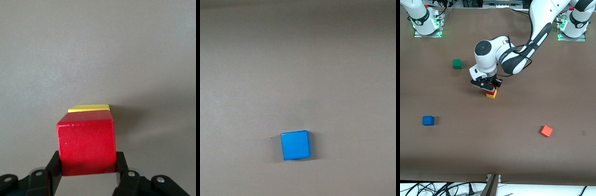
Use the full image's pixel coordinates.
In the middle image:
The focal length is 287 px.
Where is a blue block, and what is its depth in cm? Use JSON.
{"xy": [295, 146], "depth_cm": 52.2}
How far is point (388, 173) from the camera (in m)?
0.56
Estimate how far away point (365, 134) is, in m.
0.56
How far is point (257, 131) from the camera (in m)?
0.57
